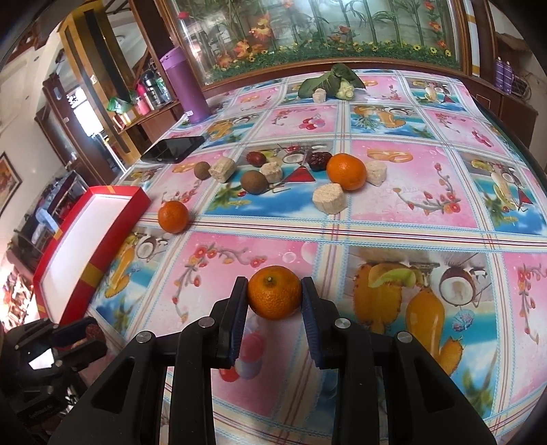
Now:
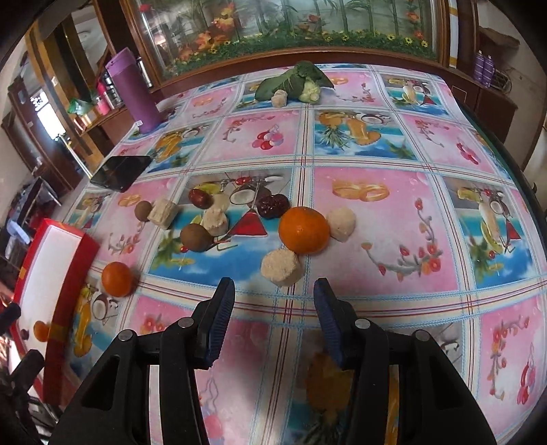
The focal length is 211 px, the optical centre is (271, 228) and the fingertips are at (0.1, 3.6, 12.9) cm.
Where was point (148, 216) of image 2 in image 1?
[209, 170]
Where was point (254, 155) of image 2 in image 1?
[301, 133]
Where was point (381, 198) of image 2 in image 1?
[407, 161]
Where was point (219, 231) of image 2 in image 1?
[275, 178]
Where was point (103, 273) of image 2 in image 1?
[159, 213]
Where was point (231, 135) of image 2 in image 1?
[279, 120]
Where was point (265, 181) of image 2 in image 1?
[312, 148]
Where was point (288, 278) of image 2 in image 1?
[336, 201]
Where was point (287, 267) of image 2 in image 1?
[334, 192]
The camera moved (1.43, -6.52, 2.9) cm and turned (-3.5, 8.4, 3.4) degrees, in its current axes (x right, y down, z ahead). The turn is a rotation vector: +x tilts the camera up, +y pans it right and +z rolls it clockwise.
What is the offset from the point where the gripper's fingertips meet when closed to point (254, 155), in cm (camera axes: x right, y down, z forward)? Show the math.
Match in image 1: (301, 133)
Lens distortion: too large to triangulate
Depth by eye ≈ 23.8 cm
Right of the camera ≈ -2.0 cm
Down from the camera ≈ -8.7 cm
Offset = (right, down, depth) - fingertips = (-2.0, -8.7, 23.8) - (0.1, 3.6, 12.9) = (-2.1, -12.3, 10.9) cm
Between the fingers? no
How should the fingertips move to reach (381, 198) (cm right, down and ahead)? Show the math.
Match in image 1: (407, 161)
Lens distortion: too large to triangulate
Depth by eye ≈ 17.1 cm
Right of the camera ≈ 9.9 cm
Down from the camera ≈ -2.7 cm
Offset = (right, down, depth) - fingertips = (9.9, -2.7, 17.1) - (0.1, 3.6, 12.9) = (9.8, -6.3, 4.2) cm
Between the fingers? no
